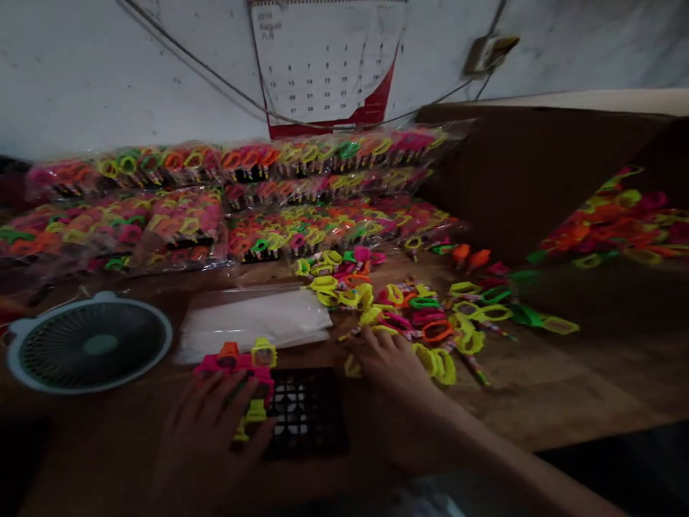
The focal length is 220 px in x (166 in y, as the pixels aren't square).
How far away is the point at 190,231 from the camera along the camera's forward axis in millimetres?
429

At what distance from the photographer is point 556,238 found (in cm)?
71.6

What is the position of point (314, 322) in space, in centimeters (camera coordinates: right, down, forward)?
(-6.1, 16.5, 43.7)

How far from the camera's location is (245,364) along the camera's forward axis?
0.911 ft

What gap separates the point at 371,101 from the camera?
2.267ft

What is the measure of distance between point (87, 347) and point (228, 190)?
546 millimetres

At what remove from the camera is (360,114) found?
0.711 meters

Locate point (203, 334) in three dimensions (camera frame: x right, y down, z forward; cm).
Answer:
(-27.3, 19.9, 39.0)

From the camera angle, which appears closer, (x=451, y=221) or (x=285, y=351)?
(x=285, y=351)

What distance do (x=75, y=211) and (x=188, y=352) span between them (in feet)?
1.631

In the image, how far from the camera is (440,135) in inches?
25.65

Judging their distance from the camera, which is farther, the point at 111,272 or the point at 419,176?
the point at 419,176

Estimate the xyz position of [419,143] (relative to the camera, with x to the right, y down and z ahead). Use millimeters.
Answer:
(189, -408, 641)

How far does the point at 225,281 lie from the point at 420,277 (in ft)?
1.523

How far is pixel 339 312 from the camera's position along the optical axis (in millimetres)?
478

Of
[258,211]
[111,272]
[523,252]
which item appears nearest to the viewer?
[111,272]

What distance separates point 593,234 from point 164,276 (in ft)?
3.503

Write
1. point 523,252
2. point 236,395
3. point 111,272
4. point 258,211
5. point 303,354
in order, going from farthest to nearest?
point 523,252
point 258,211
point 111,272
point 303,354
point 236,395

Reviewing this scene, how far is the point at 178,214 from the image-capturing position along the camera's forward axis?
407mm

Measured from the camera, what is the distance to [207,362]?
0.270 m

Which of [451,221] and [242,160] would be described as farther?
[451,221]

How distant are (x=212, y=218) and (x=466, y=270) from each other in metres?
0.624

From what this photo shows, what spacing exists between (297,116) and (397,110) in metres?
0.326
